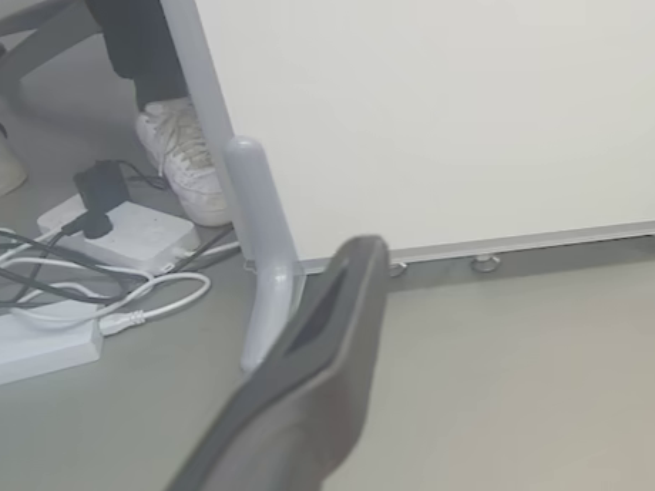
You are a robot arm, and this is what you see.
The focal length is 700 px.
> How far off is pixel (588,148) from whoever took this picture?
It's about 71.1 centimetres away.
> How far off is pixel (383,421) from whoever took this picture?
It's about 73.7 centimetres away.
> How far off is pixel (417,101) from whoever took this picture?
It's about 70.2 centimetres away.
> How far off is pixel (13,275) from whoever took this picture?
It's about 103.1 centimetres away.
> How far off is pixel (628,162) from whoever took this picture?
It's about 71.7 centimetres away.
> How far off is pixel (127,236) from whoever took this picture?
It's about 108.0 centimetres away.
